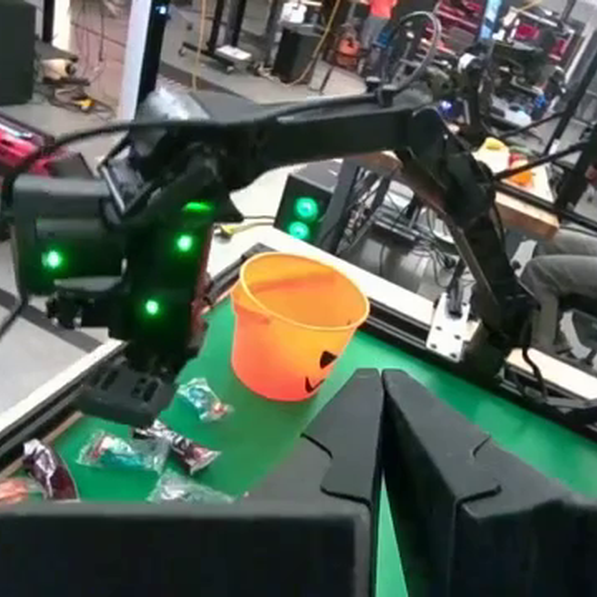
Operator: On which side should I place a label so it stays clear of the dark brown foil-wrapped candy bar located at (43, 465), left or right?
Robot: right
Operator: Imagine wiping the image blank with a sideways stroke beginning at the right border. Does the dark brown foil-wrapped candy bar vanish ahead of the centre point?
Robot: no
